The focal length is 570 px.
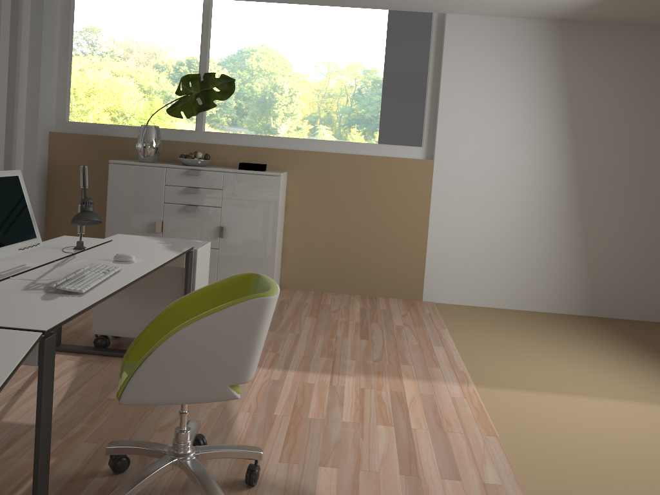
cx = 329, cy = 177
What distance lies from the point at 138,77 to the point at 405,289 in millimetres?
3215

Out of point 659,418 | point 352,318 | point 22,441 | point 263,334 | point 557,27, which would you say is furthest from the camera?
point 557,27

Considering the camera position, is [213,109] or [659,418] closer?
[659,418]

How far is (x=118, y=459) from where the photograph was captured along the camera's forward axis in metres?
2.23

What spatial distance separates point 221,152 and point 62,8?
2.06 metres

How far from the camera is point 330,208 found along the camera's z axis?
5.24 metres

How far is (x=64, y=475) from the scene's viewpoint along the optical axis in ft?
7.21

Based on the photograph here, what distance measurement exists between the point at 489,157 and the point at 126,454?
3.91 metres

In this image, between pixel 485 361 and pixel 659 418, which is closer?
pixel 659 418

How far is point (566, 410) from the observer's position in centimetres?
312

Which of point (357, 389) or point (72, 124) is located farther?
point (72, 124)

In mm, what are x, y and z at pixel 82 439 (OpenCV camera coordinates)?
(-1078, 1139, 2468)

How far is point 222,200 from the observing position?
16.1 ft

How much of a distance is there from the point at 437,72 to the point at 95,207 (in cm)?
345

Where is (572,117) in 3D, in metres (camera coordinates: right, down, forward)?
(2.17, -0.54, 5.08)

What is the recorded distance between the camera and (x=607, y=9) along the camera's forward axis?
15.1ft

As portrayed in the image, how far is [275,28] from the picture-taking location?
5.30 meters

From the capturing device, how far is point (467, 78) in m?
5.12

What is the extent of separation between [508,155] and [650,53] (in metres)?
1.52

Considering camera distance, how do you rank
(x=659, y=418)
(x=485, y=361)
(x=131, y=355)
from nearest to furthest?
(x=131, y=355) < (x=659, y=418) < (x=485, y=361)

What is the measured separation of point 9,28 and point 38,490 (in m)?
4.09

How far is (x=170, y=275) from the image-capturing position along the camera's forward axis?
3.42m

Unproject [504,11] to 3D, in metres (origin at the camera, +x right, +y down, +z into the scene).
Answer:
(1.50, -1.43, 4.88)
